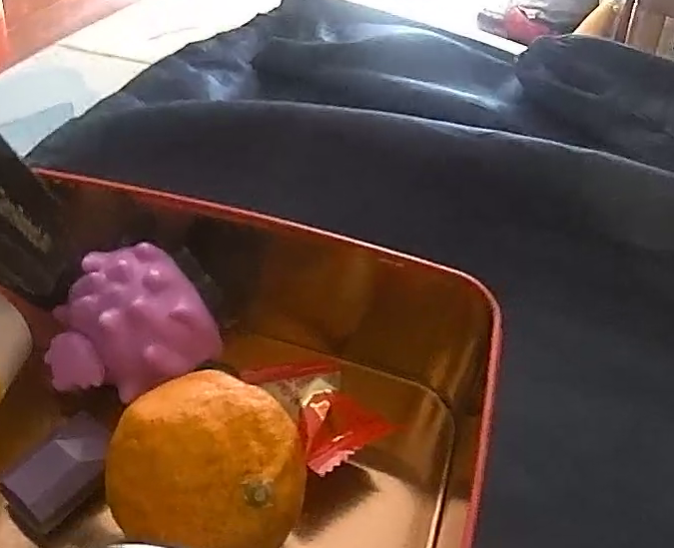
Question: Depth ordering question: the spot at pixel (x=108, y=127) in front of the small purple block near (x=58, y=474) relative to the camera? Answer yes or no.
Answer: No

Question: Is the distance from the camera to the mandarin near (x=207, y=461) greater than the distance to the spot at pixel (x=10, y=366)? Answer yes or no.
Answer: No

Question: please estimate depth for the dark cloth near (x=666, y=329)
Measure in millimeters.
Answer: Roughly 317mm

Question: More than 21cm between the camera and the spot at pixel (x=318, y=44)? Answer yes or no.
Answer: Yes

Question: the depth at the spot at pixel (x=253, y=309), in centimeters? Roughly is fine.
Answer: Roughly 26cm

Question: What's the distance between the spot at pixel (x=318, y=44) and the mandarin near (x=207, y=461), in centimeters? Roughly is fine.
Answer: Roughly 30cm

